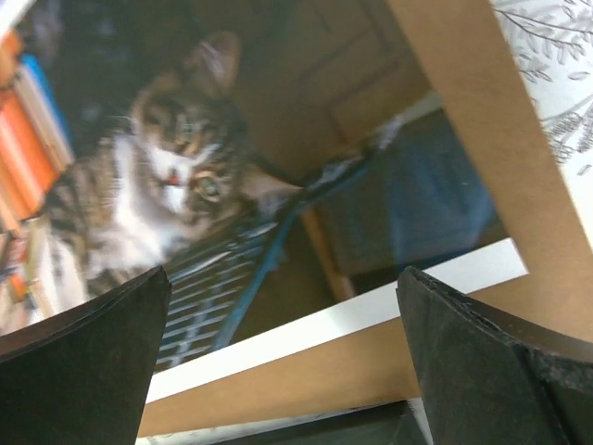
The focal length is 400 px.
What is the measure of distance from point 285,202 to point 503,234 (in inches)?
4.05

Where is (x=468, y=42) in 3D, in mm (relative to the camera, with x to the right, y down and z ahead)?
(72, -75, 169)

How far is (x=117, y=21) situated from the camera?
0.240 meters

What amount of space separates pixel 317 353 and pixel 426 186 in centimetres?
10.4

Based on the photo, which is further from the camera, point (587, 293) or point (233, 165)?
point (233, 165)

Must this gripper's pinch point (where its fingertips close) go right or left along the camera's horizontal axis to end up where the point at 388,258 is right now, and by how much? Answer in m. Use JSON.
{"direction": "right", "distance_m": 0.049}

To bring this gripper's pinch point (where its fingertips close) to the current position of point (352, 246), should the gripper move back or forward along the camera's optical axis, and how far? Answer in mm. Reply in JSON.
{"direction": "forward", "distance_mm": 51}

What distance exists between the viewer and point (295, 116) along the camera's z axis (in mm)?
203

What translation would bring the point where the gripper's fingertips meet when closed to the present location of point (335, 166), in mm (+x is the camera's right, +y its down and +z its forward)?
(24, -48, 49)

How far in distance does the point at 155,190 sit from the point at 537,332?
215 millimetres

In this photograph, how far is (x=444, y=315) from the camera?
0.348ft

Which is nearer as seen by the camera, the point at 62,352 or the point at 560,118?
the point at 62,352

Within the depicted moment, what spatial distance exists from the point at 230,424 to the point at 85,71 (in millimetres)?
243

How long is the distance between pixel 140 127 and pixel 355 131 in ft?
0.443

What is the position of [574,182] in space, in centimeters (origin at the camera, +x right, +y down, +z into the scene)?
(11.0, -1.6, 16.1)

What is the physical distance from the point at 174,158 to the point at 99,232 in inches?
3.29

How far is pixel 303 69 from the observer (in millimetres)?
198

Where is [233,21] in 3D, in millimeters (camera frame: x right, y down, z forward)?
(-33, -105, 209)

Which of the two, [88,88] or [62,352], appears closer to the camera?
[62,352]

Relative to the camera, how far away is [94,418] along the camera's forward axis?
3.55 inches

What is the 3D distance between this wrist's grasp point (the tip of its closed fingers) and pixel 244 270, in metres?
0.082

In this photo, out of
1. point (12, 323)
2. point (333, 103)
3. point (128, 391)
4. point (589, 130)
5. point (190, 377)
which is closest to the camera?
point (128, 391)

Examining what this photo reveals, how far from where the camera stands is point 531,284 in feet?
0.563

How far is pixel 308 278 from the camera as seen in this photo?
0.212 metres

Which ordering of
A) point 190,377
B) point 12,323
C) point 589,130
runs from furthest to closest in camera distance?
1. point 12,323
2. point 190,377
3. point 589,130

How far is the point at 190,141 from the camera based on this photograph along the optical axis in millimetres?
230

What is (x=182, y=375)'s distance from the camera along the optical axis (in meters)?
0.256
